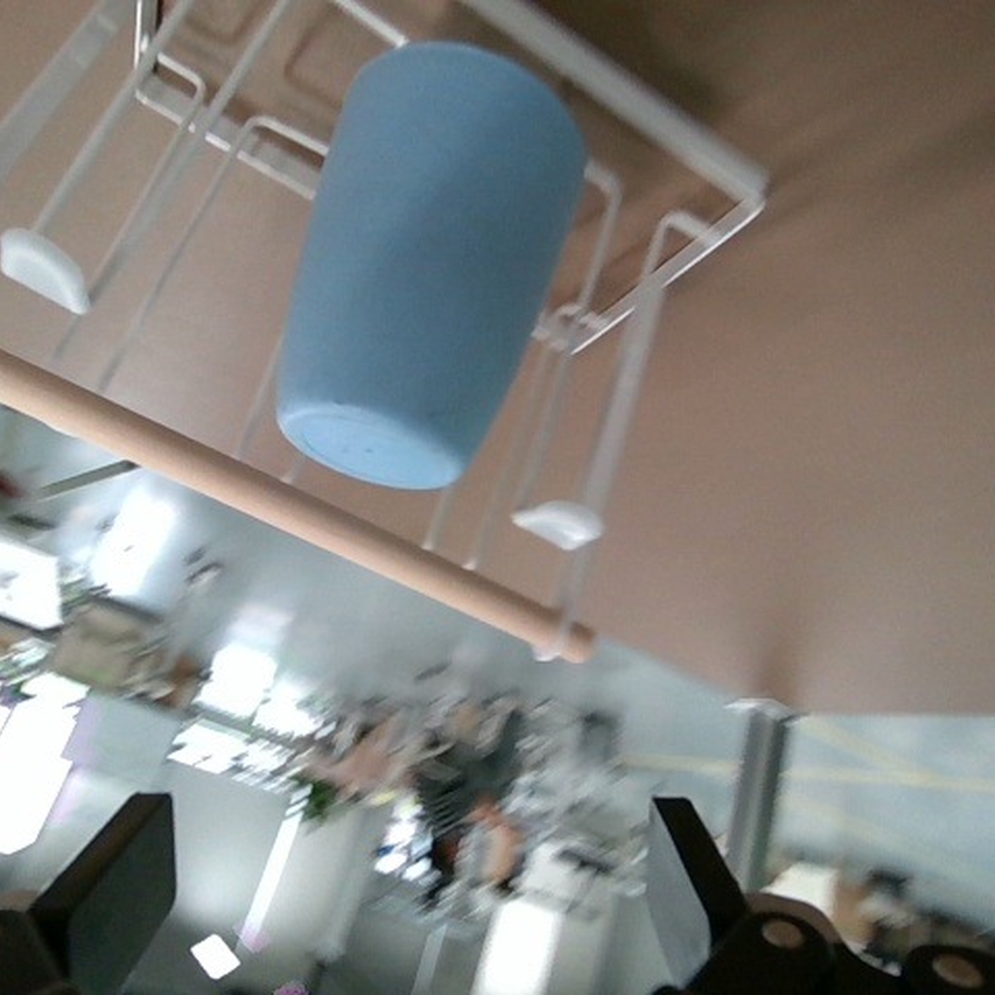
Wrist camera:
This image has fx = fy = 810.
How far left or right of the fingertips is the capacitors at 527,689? not found
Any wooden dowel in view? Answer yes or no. yes
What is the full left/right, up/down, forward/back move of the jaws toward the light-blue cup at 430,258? right 1 mm, then up 121 mm, then forward 50 mm
